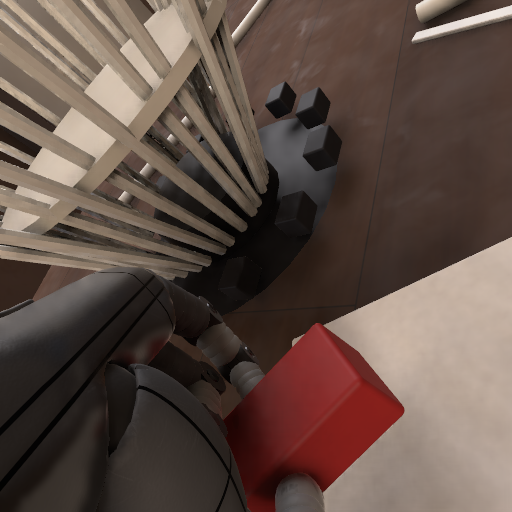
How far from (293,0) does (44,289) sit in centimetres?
64.0

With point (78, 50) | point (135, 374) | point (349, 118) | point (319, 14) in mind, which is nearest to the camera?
point (135, 374)

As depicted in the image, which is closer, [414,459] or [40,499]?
[40,499]

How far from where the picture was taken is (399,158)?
325 millimetres

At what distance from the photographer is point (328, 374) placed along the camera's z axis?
12.2 cm

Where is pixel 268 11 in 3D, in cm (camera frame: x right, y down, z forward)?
(2.2, -42.6, 72.9)

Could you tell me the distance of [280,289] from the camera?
335mm

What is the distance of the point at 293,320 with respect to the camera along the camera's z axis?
0.308 metres

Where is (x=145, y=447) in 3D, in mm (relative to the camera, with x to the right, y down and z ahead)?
(-18, 32, 69)

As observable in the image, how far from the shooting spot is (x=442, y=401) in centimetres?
15.4

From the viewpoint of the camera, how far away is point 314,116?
388 millimetres

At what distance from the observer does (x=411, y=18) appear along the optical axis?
0.418 metres

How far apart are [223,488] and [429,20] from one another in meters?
0.448

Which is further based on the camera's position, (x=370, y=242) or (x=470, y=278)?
(x=370, y=242)

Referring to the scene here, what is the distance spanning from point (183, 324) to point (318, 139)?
252 millimetres

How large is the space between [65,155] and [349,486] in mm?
219

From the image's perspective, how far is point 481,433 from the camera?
14.1 cm

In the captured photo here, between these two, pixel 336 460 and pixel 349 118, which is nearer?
pixel 336 460

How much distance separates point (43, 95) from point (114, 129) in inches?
78.68

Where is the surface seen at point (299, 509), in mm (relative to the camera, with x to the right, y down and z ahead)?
(11, 65, 108)

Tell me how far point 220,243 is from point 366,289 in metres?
0.157

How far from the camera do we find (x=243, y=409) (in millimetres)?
139

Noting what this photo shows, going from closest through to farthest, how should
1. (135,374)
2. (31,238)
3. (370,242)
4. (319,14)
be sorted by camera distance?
(135,374), (31,238), (370,242), (319,14)
